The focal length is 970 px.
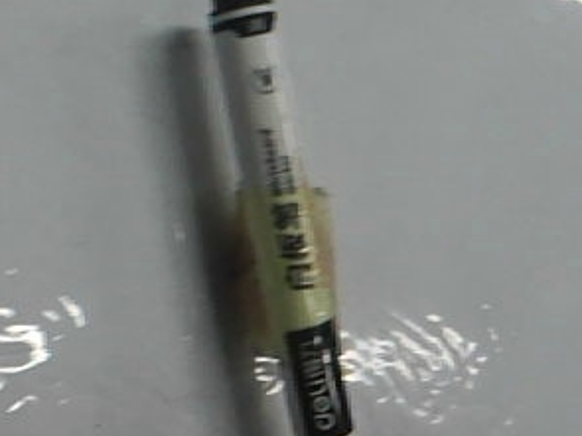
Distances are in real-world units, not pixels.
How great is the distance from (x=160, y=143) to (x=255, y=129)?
0.079ft

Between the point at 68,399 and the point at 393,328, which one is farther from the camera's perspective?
the point at 393,328

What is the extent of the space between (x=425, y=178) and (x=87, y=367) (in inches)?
4.30

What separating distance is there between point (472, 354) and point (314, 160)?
0.240 ft

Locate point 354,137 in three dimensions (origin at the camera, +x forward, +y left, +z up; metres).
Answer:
(0.261, -0.017, 0.021)

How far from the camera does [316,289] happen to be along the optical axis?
227 mm

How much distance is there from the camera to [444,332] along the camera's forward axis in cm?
27.1

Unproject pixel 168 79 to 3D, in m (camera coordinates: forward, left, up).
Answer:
(0.234, 0.030, 0.033)

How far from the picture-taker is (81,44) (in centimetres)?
22.1

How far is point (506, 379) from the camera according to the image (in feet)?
0.930

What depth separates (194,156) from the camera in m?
0.238

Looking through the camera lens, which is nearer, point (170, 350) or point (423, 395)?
point (170, 350)

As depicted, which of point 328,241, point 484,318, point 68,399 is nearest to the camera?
point 68,399

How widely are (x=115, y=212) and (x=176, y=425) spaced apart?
5.4 centimetres

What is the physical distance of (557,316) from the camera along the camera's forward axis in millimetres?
298

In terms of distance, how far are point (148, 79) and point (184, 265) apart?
4.5 cm

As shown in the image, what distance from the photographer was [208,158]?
0.240 m

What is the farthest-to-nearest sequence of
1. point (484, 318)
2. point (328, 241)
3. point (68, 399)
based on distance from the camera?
1. point (484, 318)
2. point (328, 241)
3. point (68, 399)

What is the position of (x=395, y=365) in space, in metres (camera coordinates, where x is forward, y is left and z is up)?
(0.261, -0.028, -0.039)

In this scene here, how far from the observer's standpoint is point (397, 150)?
0.269 meters

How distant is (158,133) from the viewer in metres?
0.232

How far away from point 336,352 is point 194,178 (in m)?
0.054
